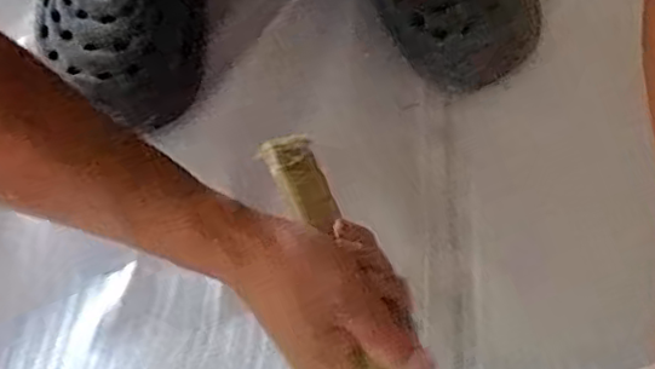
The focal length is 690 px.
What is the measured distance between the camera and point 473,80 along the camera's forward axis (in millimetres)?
530

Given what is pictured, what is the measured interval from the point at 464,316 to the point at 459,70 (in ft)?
0.62

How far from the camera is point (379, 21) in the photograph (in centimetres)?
59.9

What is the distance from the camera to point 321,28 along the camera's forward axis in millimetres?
610

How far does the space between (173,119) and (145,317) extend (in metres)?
0.16

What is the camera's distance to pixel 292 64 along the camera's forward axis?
0.61 meters

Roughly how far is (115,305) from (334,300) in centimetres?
24.2

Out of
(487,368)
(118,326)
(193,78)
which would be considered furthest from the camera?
(193,78)

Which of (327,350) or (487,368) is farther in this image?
(487,368)

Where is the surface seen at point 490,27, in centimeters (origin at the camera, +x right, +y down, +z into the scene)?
(13.0, -12.4, 53.2)

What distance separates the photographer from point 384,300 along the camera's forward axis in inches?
15.37

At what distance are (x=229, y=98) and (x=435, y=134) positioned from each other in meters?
0.17

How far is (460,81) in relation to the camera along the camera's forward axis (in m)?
0.53

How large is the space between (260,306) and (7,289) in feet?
0.90

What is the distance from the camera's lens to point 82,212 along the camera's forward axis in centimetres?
41.9

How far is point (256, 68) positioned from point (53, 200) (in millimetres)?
239

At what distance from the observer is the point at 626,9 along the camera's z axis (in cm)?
53.3

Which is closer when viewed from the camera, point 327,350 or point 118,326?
point 327,350

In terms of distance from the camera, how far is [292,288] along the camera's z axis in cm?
38.5

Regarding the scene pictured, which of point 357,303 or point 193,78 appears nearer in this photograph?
point 357,303

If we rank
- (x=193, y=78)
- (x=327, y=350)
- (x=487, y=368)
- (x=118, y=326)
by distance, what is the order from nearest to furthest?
(x=327, y=350)
(x=487, y=368)
(x=118, y=326)
(x=193, y=78)

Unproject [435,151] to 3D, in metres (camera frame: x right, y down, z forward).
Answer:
(0.090, -0.027, 0.556)

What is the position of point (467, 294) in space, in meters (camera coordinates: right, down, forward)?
(0.107, 0.083, 0.508)
